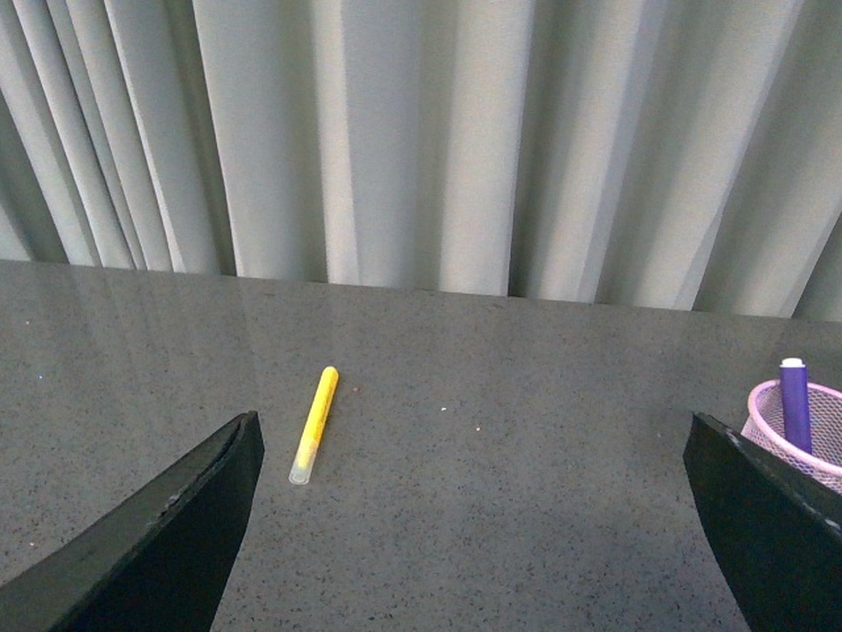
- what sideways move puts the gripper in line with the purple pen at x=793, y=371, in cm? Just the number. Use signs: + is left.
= -25.4
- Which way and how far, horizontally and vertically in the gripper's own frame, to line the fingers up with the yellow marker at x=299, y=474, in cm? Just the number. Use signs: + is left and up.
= (10.3, -23.5)
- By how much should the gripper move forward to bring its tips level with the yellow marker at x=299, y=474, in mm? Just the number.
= 217
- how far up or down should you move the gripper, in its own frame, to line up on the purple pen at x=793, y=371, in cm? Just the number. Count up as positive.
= -14.3
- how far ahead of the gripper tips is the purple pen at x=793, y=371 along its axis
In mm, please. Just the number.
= 223
